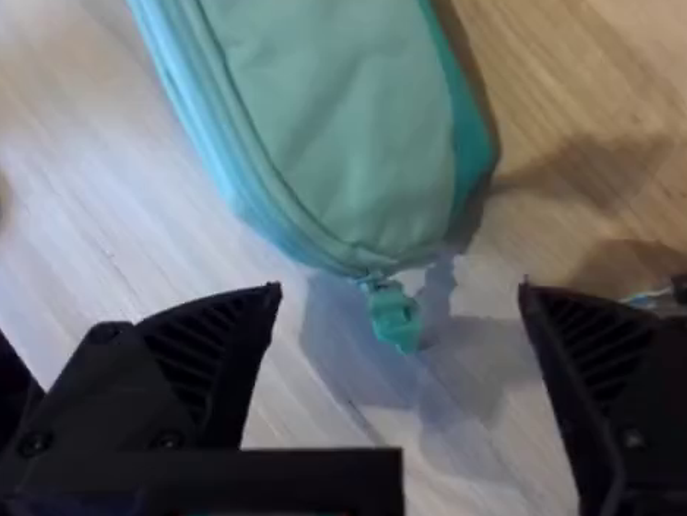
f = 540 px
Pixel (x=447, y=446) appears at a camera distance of 23.3 cm.
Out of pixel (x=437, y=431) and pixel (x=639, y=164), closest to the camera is pixel (x=639, y=164).
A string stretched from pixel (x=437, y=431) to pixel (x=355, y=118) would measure 14.7 cm.
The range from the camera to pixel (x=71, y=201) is 31.2 cm.
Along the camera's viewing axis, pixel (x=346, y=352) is 24.8 cm out.
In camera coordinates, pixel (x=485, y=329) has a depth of 21.5 cm.
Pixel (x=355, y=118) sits 15.2 cm from the camera.
